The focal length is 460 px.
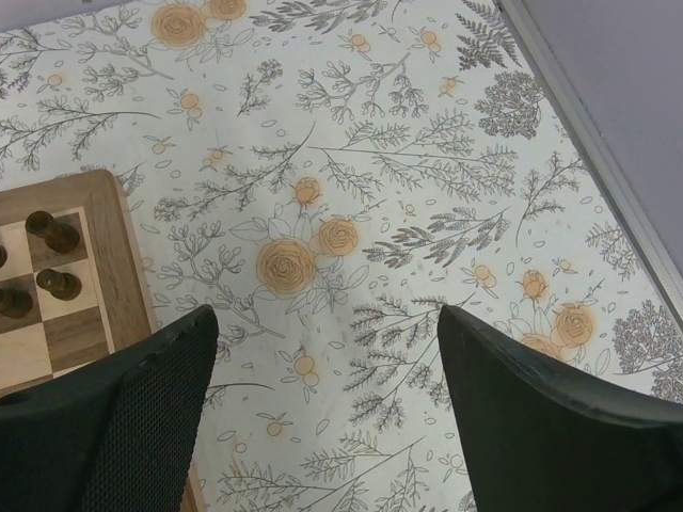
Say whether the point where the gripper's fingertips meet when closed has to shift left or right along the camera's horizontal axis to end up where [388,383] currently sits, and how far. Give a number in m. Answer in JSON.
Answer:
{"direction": "right", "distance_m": 0.035}

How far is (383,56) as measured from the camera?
362 mm

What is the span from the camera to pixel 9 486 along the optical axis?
2.18 inches

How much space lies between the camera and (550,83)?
0.379 meters

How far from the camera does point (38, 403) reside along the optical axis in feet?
0.228

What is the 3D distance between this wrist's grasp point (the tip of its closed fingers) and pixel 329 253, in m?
0.167

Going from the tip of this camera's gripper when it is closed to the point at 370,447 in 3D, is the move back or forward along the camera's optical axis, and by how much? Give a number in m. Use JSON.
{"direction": "forward", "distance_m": 0.136}

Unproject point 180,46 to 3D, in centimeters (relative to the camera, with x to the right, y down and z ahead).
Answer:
(-12.0, -15.6, 34.0)

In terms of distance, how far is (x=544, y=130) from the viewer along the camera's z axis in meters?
0.364

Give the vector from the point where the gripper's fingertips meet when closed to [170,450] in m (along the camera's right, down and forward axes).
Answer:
(-0.035, 0.025, -0.044)

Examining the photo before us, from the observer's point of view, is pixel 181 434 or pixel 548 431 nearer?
pixel 548 431

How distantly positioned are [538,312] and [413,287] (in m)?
0.091

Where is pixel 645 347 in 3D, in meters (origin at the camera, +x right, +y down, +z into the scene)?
(0.215, 0.065, 0.328)

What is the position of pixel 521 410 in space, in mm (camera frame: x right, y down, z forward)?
(34, 29, 87)

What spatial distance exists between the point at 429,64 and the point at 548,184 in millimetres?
130

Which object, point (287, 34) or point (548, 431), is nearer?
point (548, 431)

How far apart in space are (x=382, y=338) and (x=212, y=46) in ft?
0.814

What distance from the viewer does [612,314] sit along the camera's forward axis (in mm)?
331

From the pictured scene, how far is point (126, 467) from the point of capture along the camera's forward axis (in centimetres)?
8.3

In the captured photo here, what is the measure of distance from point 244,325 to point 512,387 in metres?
0.225

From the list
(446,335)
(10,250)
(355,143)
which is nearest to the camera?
(446,335)

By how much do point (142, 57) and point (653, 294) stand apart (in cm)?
41.3

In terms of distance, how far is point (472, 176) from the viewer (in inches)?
13.57

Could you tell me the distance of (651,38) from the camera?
0.335m

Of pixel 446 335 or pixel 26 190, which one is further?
pixel 26 190

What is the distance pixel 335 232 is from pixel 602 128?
0.247 metres

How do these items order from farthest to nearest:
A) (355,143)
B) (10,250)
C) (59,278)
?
1. (355,143)
2. (10,250)
3. (59,278)
